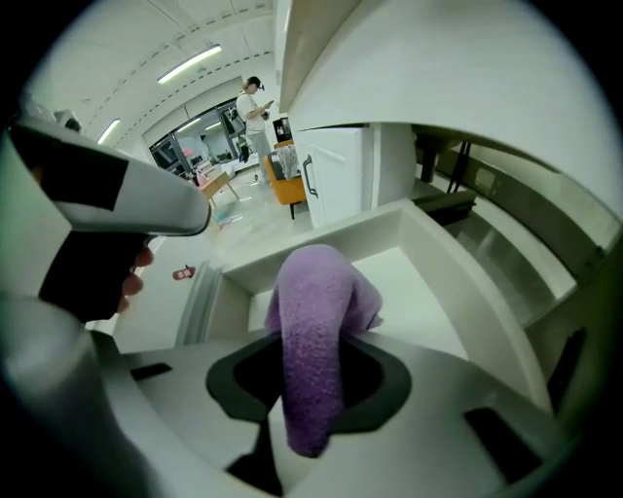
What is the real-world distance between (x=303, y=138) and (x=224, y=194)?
9.077 feet

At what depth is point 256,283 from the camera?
6.74 inches

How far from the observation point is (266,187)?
6.763 ft

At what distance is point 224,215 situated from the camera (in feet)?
5.524

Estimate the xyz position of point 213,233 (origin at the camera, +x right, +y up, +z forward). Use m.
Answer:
(-1.067, 0.189, 1.414)

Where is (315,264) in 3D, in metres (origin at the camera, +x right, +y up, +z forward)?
(0.003, -0.009, 0.104)

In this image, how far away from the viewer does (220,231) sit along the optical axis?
142.1cm

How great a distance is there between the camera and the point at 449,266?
0.288ft

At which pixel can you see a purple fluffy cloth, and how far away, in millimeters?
(310, 336), 72 millimeters

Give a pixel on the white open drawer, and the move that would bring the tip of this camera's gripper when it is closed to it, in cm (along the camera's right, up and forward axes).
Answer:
(429,292), offset (12.2, 1.3, 1.2)

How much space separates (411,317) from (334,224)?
115mm

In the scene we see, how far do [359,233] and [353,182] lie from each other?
6.0cm

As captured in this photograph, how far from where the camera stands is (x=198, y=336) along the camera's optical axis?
0.099 metres

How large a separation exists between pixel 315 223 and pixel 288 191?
0.486 meters

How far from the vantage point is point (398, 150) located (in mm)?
108

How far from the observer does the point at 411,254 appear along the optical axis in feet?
0.463

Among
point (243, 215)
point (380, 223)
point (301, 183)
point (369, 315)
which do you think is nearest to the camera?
point (369, 315)

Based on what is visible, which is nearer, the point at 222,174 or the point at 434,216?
the point at 434,216

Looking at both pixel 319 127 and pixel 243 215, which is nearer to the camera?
pixel 319 127
